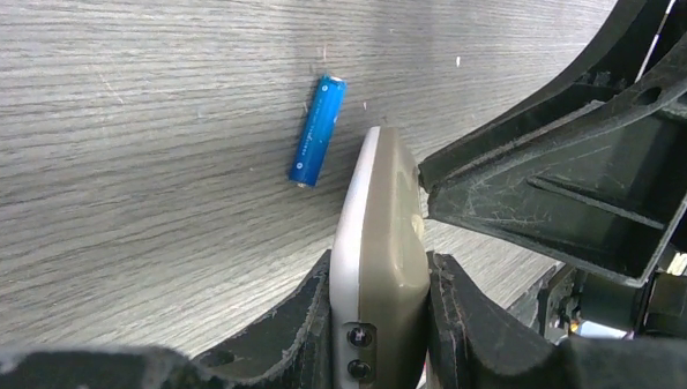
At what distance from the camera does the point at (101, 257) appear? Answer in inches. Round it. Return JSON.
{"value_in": 6}
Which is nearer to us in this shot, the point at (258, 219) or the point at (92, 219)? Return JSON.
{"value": "point at (92, 219)"}
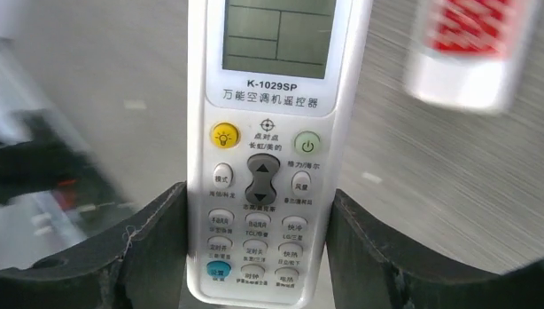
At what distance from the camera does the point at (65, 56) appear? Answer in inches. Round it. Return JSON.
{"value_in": 20}
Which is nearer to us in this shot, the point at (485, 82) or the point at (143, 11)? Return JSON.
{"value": "point at (485, 82)"}
